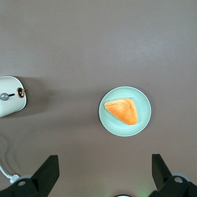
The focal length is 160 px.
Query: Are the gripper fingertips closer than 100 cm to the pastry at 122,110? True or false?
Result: True
